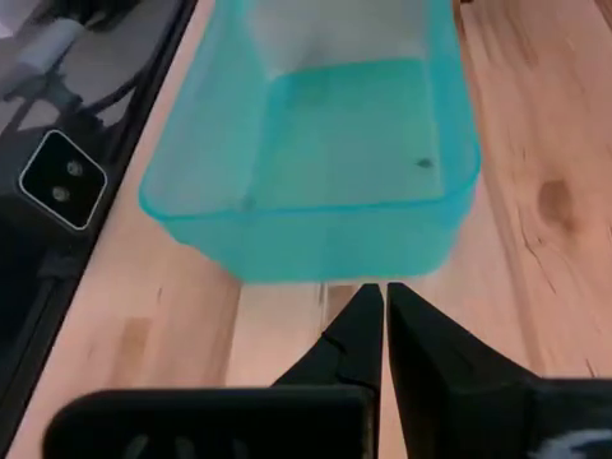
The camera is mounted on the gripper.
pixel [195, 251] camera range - 22.8cm
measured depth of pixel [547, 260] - 17.5cm
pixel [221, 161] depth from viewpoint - 22.7cm
